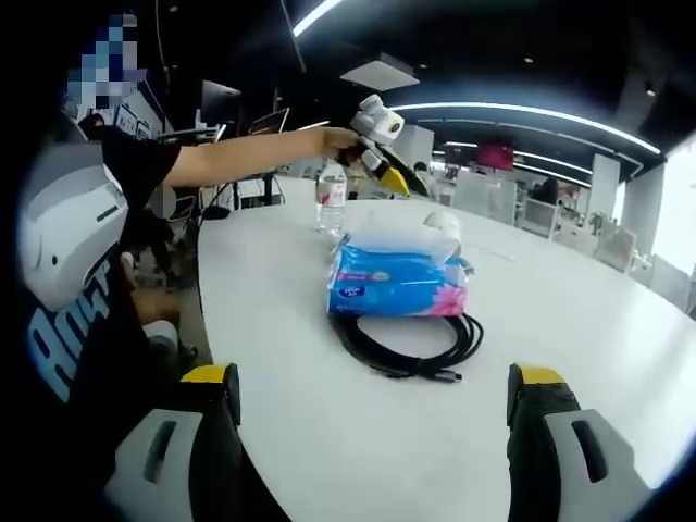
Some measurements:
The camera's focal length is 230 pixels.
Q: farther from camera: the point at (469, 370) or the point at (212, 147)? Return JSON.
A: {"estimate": "point at (212, 147)"}
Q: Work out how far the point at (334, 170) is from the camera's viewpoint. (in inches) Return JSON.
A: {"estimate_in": 18.1}
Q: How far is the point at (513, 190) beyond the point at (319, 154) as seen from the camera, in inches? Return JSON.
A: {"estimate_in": 37.6}
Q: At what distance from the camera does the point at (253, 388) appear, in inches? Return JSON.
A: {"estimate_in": 5.5}
